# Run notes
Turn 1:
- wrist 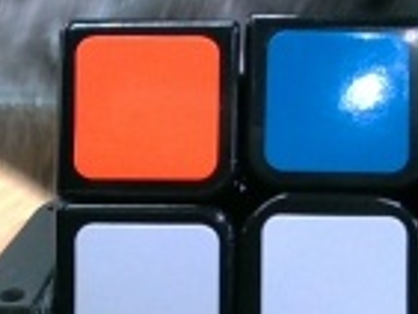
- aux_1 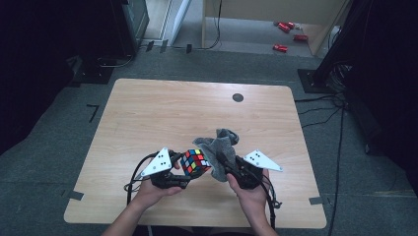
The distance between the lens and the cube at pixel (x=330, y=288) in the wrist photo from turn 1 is 7.2 cm.
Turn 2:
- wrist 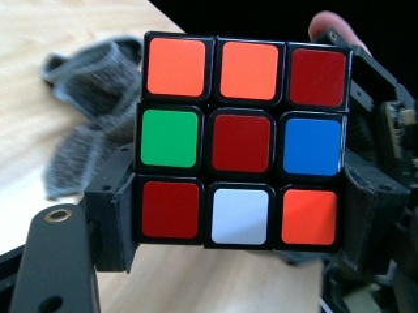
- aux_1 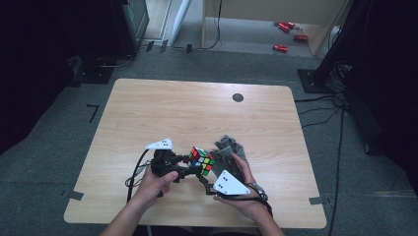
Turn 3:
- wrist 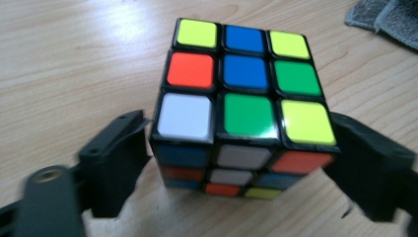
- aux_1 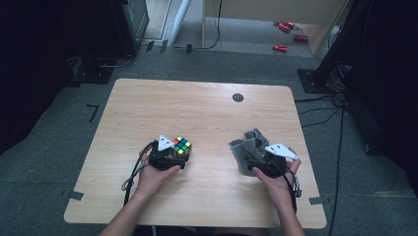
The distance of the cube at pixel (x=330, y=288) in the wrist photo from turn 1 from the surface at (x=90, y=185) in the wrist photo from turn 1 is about 3.0 cm.
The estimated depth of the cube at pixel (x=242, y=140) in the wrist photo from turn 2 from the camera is 8.1 cm.
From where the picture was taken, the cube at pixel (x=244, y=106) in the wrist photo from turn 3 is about 6.3 cm away.
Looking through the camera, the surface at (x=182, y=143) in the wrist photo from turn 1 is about 7.5 cm away.
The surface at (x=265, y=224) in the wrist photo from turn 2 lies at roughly 8.2 cm from the camera.
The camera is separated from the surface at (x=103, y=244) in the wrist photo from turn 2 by 7.4 cm.
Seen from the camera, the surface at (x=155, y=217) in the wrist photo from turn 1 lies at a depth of 7.5 cm.
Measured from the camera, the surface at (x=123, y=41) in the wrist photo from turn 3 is 16.0 cm away.
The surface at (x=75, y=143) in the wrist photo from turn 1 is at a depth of 7.7 cm.
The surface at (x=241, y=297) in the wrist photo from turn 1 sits 7.3 cm from the camera.
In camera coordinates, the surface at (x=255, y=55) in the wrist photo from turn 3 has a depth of 7.5 cm.
